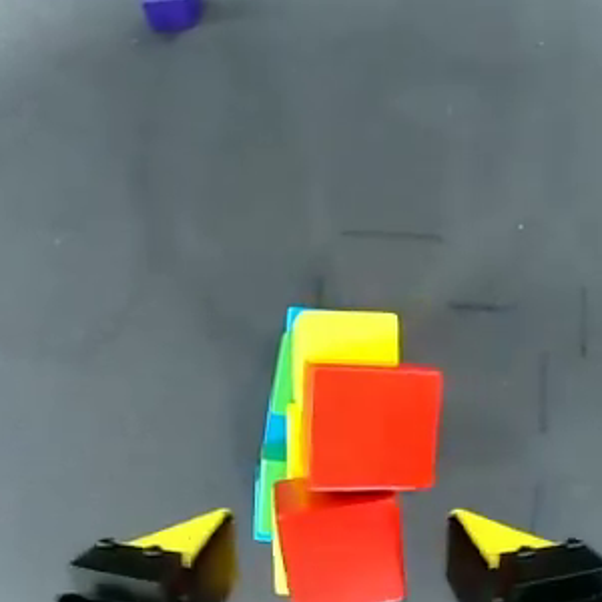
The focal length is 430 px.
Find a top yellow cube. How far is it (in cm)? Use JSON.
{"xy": [336, 338], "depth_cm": 12.3}
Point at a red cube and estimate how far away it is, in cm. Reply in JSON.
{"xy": [372, 418], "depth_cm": 9.5}
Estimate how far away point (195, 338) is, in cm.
19.9
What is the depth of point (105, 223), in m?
0.189
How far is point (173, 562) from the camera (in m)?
0.072
